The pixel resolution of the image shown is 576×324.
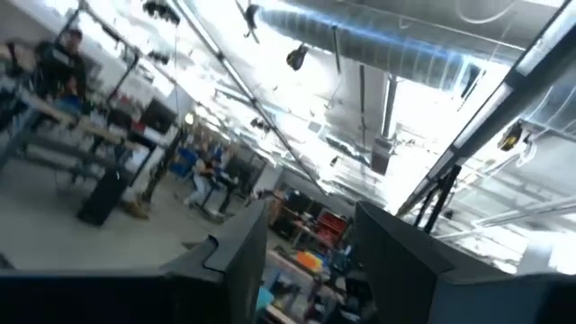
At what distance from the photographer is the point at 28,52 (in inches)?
121.70

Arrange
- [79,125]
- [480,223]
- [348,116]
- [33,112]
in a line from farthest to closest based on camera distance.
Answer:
[480,223], [348,116], [79,125], [33,112]

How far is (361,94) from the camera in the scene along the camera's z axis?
327.4cm

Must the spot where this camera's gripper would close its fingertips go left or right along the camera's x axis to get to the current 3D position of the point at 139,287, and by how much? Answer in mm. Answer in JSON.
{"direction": "left", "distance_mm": 28}

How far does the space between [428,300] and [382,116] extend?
11.748 feet

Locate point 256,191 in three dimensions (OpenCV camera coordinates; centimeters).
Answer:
(-57.4, 46.3, 509.5)

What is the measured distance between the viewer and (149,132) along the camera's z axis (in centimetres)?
397.2

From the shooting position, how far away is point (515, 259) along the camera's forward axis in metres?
4.176

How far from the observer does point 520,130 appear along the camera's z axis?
7.966ft

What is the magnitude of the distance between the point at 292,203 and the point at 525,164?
10.329 ft

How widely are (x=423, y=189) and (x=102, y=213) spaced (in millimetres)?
3532

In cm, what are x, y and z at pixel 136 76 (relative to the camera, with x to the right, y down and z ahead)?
(-214.8, -124.0, 405.0)

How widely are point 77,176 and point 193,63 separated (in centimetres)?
217.1

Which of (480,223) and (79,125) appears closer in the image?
(79,125)

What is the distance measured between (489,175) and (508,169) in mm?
199

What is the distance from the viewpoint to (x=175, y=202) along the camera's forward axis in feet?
17.421

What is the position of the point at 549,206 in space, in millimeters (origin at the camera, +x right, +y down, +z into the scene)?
(2864, 462, 3181)

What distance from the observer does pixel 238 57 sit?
3654 mm

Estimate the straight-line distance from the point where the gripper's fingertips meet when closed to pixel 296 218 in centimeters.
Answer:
480.4

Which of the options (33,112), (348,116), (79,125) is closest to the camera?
(33,112)

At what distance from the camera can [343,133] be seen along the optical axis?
4.402 meters

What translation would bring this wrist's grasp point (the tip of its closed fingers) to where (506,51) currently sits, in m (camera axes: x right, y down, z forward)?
(1.210, -0.656, 1.516)

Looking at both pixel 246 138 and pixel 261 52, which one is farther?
pixel 246 138

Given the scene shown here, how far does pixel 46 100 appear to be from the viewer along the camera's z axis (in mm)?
3010

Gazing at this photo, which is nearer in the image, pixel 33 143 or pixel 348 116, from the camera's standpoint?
pixel 33 143

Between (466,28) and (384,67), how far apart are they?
56.2 centimetres

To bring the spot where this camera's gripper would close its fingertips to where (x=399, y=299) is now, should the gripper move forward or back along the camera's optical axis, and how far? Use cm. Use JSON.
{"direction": "back", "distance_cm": 3.6}
